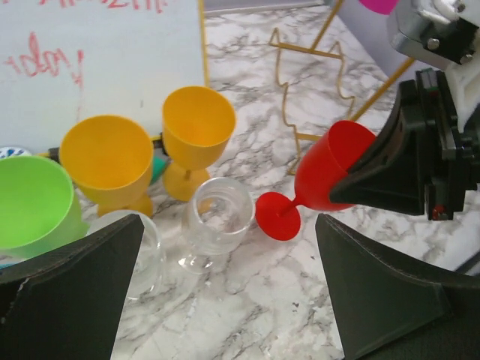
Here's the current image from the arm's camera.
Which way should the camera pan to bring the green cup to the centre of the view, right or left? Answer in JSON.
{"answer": "left"}
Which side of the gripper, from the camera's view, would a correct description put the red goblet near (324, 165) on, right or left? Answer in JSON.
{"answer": "right"}
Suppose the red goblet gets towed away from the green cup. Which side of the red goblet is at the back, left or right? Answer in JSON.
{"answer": "left"}
